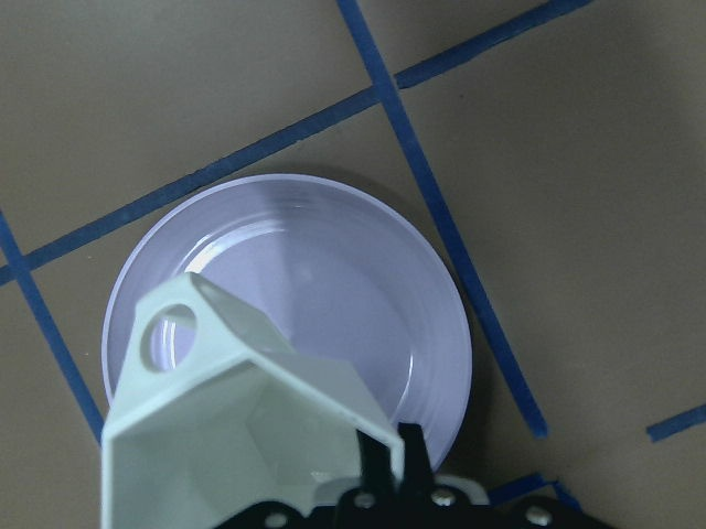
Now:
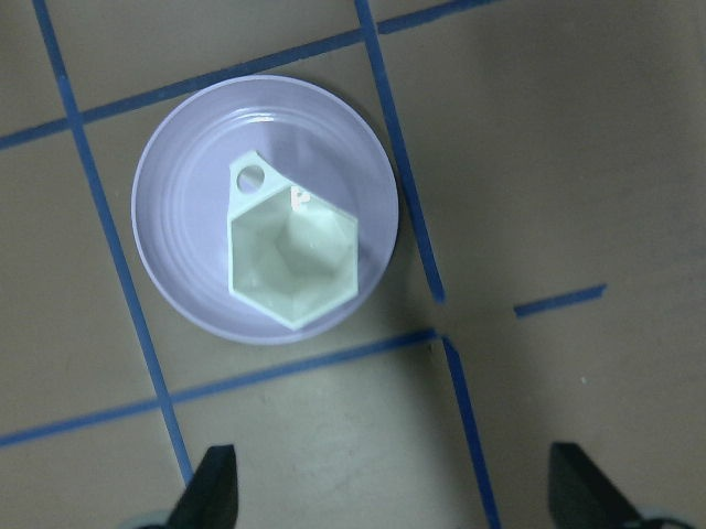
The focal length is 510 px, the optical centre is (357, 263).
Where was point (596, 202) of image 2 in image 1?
out of view
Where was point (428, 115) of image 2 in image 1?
[485, 186]
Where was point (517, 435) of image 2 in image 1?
out of view
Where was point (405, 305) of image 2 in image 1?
[495, 447]
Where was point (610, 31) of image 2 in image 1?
out of view
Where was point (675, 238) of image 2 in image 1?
out of view
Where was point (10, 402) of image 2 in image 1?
out of view
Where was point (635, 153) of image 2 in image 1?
out of view
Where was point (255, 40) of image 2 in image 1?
[230, 127]
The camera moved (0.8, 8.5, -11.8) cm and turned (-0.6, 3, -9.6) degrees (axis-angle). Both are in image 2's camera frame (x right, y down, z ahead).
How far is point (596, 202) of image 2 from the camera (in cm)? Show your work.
Same point in image 1: out of view, so can't triangulate
Estimated depth ≈ 42.6 cm
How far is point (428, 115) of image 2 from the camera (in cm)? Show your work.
Same point in image 1: (485, 186)
Lens distortion: small
Corrected for the turn = (485, 186) rotated by (0.6, -3, 9.6) degrees = (469, 202)
Disparity in y = 202 - 115 = 87 px
Pixels from centre = 202 - 263 = -61 px
Depth = (focal length * move down - pixels from centre * move ahead) / disparity = (510 * 8.5 - (-61) * (-11.8)) / 87 = (4335 - 719.8) / 87 = 3615.2 / 87 = 41.6 cm
